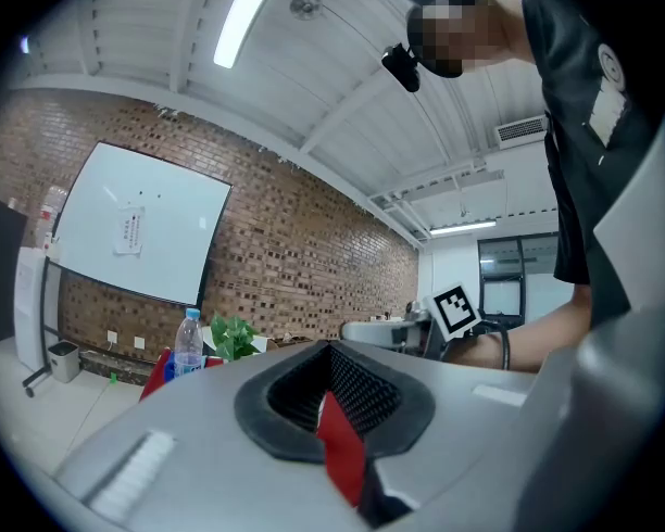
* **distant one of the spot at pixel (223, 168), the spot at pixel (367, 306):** spot at pixel (367, 306)
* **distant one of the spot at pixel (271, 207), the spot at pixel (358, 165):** spot at pixel (358, 165)
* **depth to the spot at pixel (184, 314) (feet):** 3
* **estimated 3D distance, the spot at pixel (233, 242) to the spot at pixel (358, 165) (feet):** 7
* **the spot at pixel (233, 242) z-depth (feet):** 4
